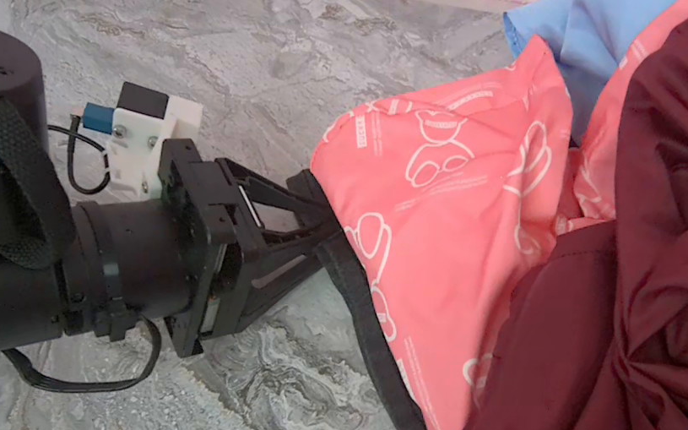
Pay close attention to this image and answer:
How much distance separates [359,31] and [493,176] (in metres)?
0.255

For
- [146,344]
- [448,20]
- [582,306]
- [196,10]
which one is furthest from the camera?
[196,10]

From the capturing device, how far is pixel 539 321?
22.0cm

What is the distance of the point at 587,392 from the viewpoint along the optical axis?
0.664 feet

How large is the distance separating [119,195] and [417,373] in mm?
201

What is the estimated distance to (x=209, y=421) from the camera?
0.342m

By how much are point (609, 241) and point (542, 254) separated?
0.123 ft

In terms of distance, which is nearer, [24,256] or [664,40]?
[664,40]

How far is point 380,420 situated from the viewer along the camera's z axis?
0.314 metres

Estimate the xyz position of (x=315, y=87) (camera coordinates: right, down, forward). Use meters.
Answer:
(-0.018, -0.091, 0.479)

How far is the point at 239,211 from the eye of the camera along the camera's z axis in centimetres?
30.8

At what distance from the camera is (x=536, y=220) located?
0.267 metres

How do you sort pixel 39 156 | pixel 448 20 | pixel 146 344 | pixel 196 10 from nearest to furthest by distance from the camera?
pixel 39 156, pixel 146 344, pixel 448 20, pixel 196 10

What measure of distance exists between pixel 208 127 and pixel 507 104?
0.242 metres

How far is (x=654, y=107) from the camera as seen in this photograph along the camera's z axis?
23.2 cm

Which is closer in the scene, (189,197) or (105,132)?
(189,197)

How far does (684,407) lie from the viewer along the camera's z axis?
0.184m

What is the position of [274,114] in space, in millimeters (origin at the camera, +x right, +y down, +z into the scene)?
(-49, -69, 472)

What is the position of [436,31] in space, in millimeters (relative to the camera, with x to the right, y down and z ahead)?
(80, -137, 481)

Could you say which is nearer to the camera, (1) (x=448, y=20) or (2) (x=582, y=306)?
(2) (x=582, y=306)

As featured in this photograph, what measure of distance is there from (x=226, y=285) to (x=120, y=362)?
122 mm

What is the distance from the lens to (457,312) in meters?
0.253

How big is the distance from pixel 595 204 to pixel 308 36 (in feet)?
1.028
